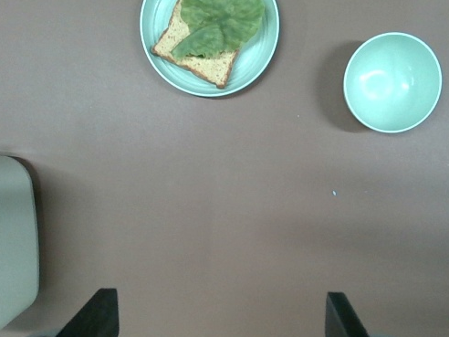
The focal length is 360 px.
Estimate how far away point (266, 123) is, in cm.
54.3
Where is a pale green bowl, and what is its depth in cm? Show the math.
Pixel: (392, 81)
Edge pixels: (392, 32), (392, 131)
Size in pixels = 131 - 32 = 99 px
Real size: about 13.5 cm
Distance from the camera = focal length * real size / size in pixels = 360 * 13.5 / 99 = 49.1 cm
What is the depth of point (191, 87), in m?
0.525
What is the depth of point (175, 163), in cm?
55.1
